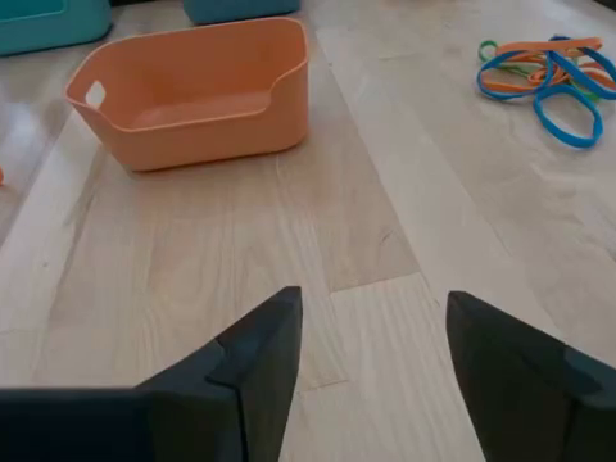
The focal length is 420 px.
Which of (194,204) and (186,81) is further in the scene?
(186,81)

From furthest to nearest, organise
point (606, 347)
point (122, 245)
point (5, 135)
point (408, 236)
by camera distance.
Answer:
point (5, 135)
point (122, 245)
point (408, 236)
point (606, 347)

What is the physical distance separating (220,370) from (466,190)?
215 mm

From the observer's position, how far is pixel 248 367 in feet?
0.210

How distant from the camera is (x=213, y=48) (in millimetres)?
327

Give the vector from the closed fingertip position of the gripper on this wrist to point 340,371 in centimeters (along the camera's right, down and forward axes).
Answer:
(-0.5, 4.0, 6.7)

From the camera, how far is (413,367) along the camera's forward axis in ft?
0.562

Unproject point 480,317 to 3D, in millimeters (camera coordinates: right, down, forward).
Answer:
(36, 18, 85)

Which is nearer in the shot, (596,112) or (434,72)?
(596,112)

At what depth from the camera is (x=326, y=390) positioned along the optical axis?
170mm

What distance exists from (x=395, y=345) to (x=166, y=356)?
0.104m

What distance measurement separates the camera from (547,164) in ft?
0.820

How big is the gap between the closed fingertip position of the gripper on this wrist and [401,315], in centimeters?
8.8

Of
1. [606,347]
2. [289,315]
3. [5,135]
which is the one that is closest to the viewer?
[289,315]

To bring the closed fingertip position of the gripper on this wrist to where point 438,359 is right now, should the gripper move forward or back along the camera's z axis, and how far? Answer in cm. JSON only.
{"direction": "forward", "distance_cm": 6.4}

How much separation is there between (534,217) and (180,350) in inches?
7.70

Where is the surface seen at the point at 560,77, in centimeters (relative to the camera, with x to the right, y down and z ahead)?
(19.2, -11.7, 30.1)

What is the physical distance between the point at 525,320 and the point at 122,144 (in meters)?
0.251

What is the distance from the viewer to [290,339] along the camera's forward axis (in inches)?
3.34

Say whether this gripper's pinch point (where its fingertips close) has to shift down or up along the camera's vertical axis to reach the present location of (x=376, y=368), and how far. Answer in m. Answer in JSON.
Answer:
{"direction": "down", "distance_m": 0.039}

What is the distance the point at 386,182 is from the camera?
258 millimetres

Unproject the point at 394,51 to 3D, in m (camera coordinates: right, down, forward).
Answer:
(0.083, -0.170, 0.391)

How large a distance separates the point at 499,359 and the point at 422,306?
11.7 cm

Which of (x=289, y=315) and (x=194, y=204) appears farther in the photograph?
(x=194, y=204)

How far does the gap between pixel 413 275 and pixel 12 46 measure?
20.81 inches

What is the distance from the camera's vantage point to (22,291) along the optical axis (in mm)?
235

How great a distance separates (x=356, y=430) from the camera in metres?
0.157
